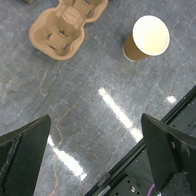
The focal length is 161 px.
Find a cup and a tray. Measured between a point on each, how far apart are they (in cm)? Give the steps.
Cup: pixel (146, 37), depth ≈ 34.4 cm
Tray: pixel (64, 28), depth ≈ 37.3 cm
Offset in the image plane ≈ 18.7 cm
Depth offset = 37.3 - 34.4 = 2.9 cm
Straight-line distance = √(offset in the image plane² + depth offset²) = √(18.7² + 2.9²) = 18.9 cm
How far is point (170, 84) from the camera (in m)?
0.452
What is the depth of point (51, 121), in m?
0.371
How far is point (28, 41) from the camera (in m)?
0.371
